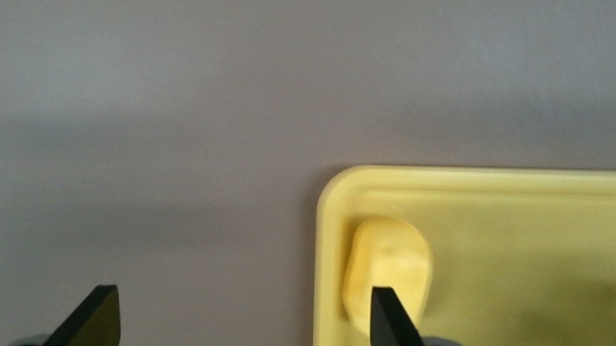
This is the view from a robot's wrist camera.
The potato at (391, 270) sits 183 millimetres from the gripper's fingertips.
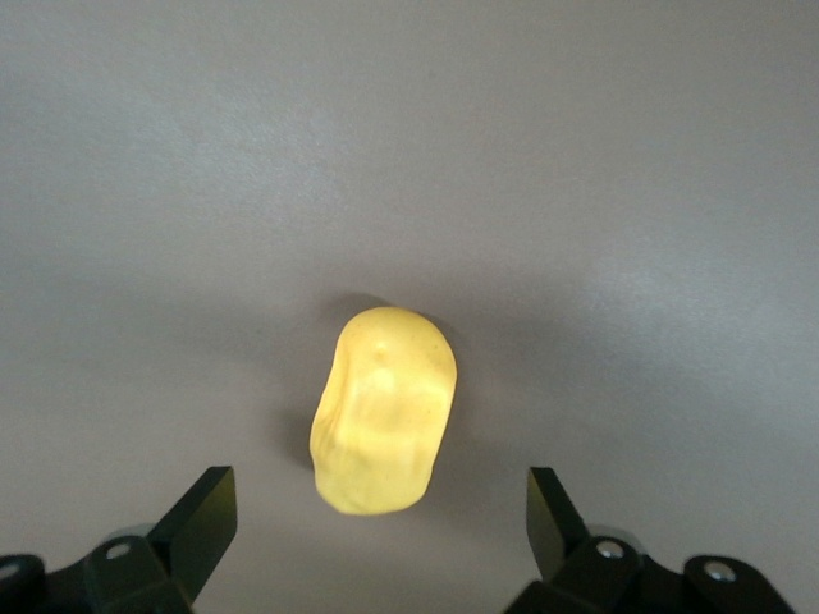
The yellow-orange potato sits 30 millimetres from the gripper's fingertips.
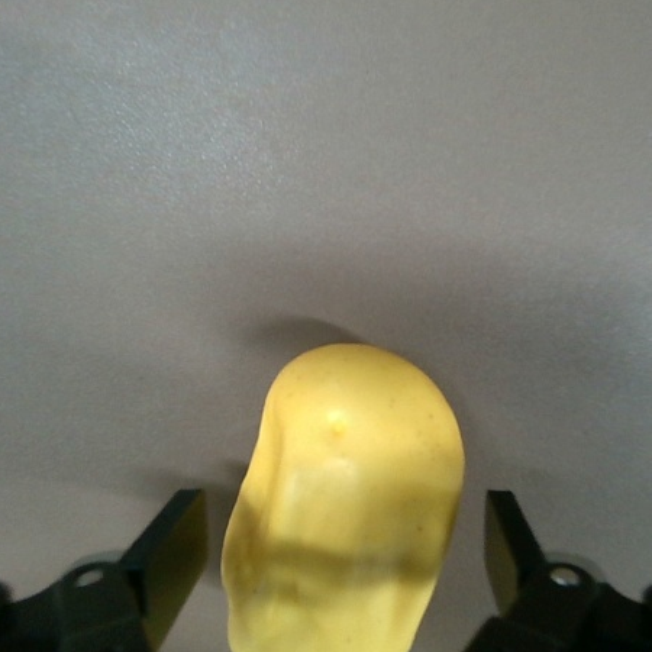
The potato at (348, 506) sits 50 millimetres from the gripper's fingertips.
